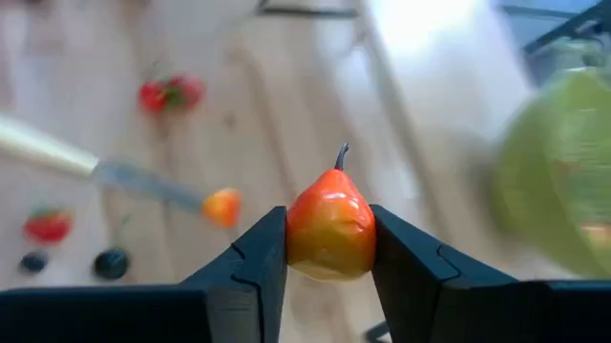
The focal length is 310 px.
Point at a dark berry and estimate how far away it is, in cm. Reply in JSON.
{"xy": [111, 263], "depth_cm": 23.4}
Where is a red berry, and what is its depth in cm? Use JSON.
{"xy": [151, 94], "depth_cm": 28.1}
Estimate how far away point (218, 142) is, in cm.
31.7
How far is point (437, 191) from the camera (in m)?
0.22
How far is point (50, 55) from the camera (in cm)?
27.2
